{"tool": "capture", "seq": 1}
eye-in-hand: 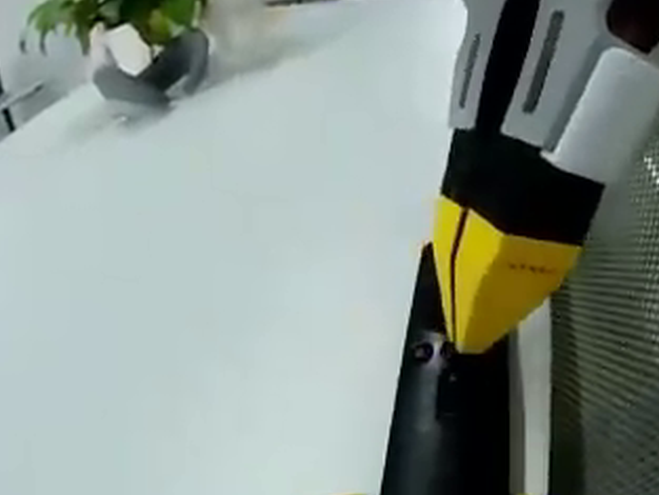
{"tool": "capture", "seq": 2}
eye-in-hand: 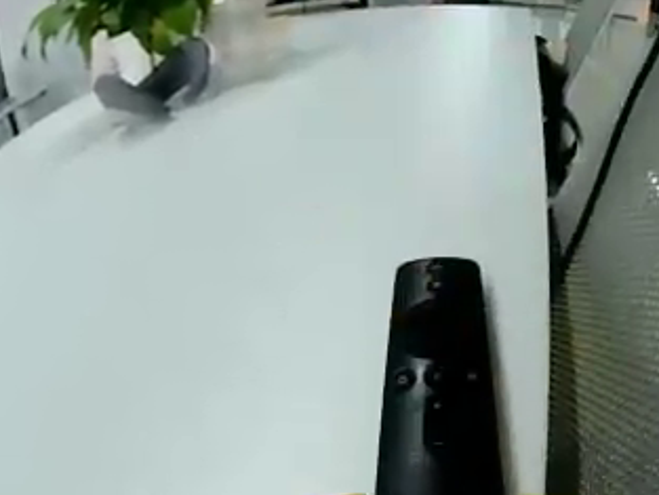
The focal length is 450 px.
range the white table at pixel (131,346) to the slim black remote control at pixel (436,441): 16 cm
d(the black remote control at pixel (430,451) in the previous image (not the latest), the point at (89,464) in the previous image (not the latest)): 14 cm
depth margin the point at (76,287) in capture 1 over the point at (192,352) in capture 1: 6 cm
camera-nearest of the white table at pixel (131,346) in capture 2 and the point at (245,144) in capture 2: The white table at pixel (131,346) in capture 2
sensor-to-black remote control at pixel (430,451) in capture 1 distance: 11 cm
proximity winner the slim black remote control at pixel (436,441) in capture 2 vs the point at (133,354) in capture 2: The slim black remote control at pixel (436,441) in capture 2
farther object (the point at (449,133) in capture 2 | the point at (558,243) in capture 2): The point at (449,133) in capture 2
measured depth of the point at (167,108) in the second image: 53 cm
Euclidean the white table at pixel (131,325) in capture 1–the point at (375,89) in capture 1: 33 cm
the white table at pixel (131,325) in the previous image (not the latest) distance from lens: 21 cm
